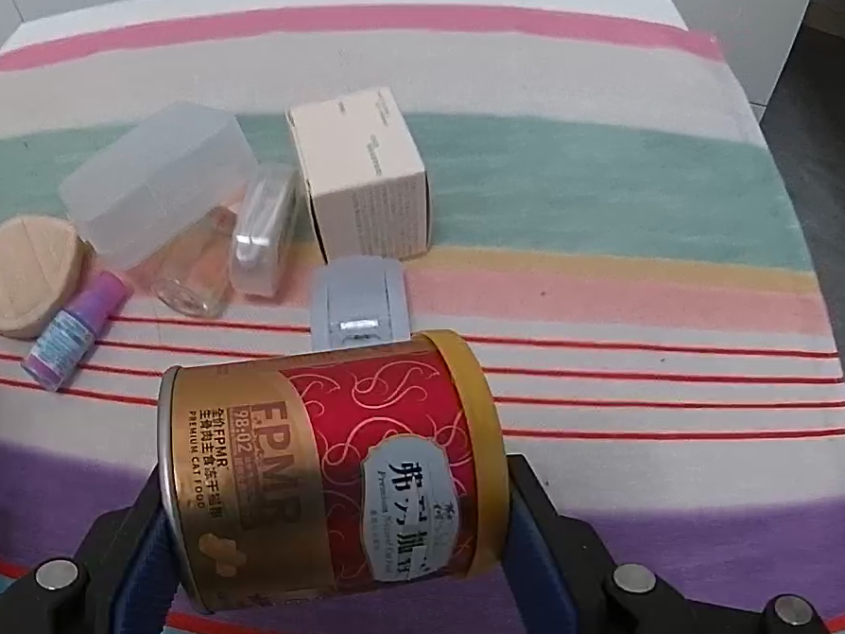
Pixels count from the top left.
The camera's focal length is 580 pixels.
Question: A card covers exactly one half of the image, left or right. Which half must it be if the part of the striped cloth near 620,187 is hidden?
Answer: right

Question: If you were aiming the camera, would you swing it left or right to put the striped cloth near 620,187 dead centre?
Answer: right

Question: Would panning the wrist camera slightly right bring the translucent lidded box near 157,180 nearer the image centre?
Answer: no

